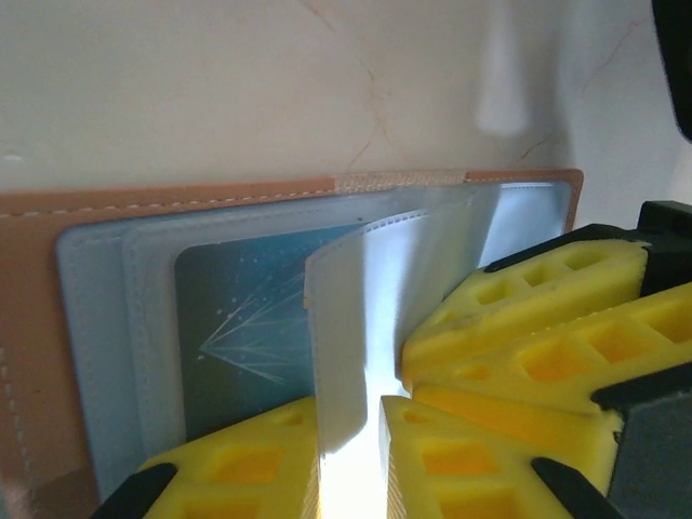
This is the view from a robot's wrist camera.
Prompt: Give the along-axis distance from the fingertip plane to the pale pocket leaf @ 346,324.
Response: 0.008 metres

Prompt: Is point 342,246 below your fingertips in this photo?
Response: no

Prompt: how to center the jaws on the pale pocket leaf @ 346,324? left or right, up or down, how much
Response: left: 0.002 metres, then up: 0.019 metres

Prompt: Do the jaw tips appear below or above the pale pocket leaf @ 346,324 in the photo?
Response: below

